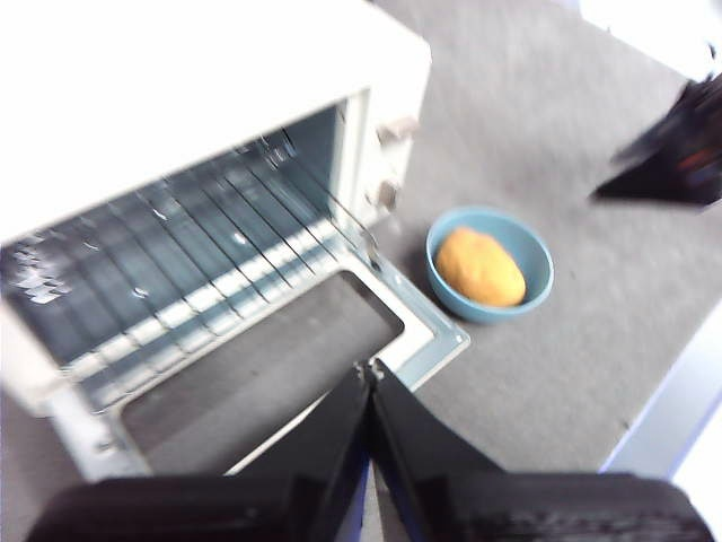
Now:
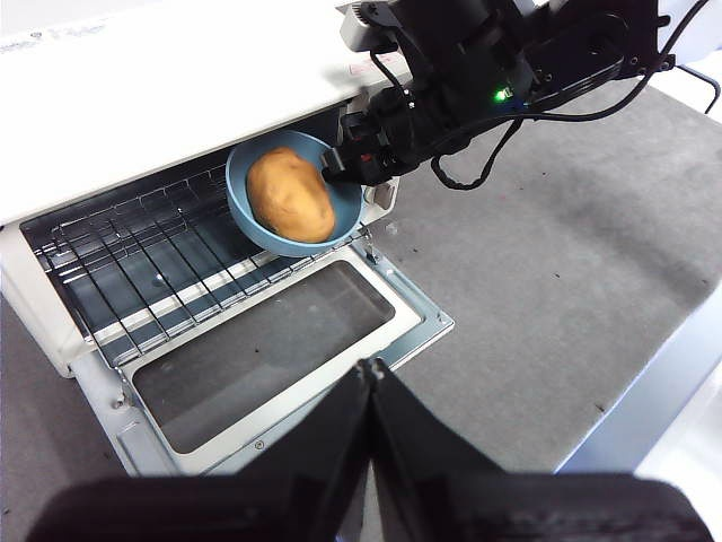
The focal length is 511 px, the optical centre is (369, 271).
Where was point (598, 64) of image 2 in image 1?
moved
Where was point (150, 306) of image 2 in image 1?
[132, 331]
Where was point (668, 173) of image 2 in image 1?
hidden
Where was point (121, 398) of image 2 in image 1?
[106, 440]
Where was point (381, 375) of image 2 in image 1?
on the gripper
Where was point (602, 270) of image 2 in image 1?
[619, 268]
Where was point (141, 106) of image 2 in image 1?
[111, 115]
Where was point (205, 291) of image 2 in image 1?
[195, 313]
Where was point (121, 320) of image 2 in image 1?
[99, 348]
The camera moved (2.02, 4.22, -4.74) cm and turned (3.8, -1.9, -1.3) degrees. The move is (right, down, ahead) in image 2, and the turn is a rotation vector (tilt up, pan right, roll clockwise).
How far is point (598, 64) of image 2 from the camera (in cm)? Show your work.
In image 1: it moved, so can't triangulate
Depth by eye ≈ 31.8 cm
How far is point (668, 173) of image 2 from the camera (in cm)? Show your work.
In image 1: hidden, so can't triangulate
Depth by eye ≈ 73.8 cm
